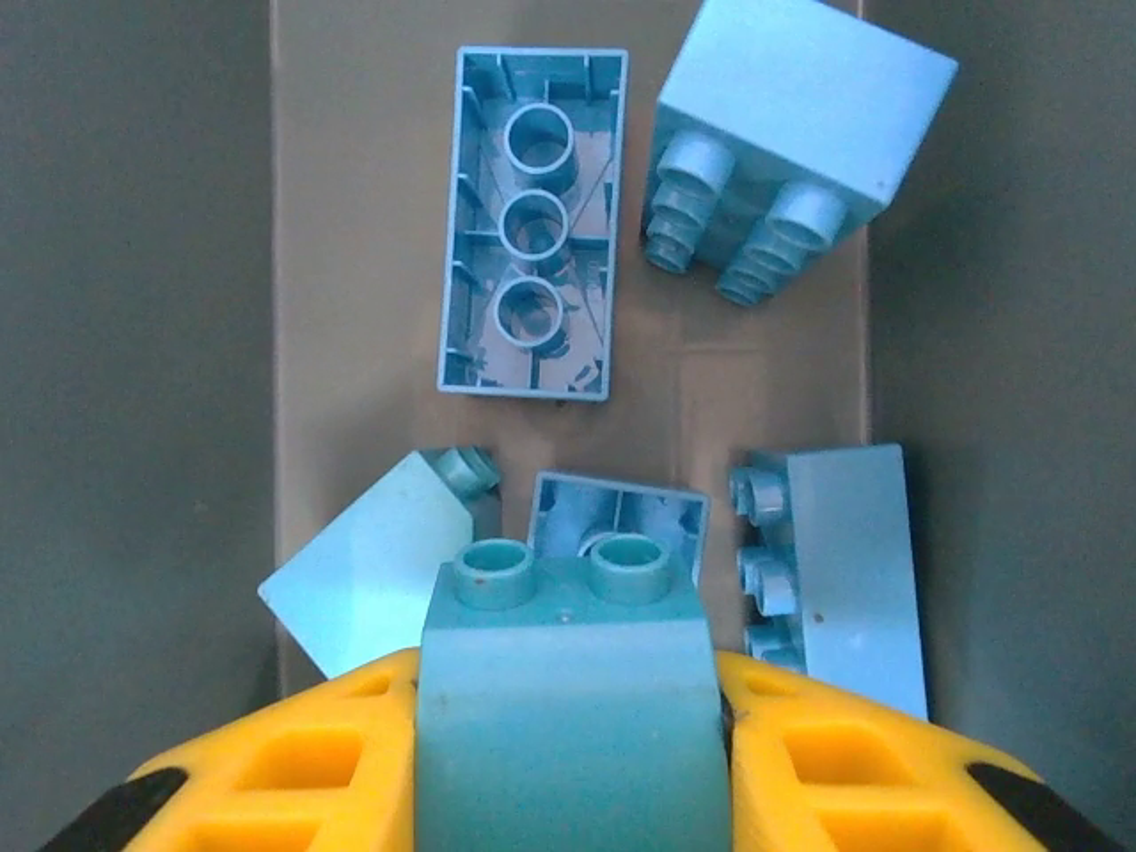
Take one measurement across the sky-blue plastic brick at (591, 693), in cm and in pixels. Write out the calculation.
Real span ≈ 3.0 cm
Endpoints: (418, 693), (717, 693)
Span in the image = 717 − 418 = 299 px
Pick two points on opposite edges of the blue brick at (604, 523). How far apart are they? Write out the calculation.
Real span ≈ 3.2 cm
Endpoints: (531, 512), (703, 539)
Span in the image = √((703 − 531)² + (539 − 512)²) = 174 px
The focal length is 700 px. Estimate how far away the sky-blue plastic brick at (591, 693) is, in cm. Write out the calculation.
Distance = focal length × real span / span in the image = 700 × 3.0 / 299 = 7.0 cm
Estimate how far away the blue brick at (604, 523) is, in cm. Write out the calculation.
Distance = focal length × real span / span in the image = 700 × 3.2 / 174 = 12.9 cm
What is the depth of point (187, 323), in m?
0.117
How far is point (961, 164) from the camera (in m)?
0.114
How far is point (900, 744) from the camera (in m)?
0.065
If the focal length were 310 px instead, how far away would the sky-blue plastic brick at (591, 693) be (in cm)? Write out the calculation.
Distance = focal length × real span / span in the image = 310 × 3.0 / 299 = 3.1 cm
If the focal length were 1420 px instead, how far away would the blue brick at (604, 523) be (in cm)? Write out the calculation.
Distance = focal length × real span / span in the image = 1420 × 3.2 / 174 = 26.1 cm
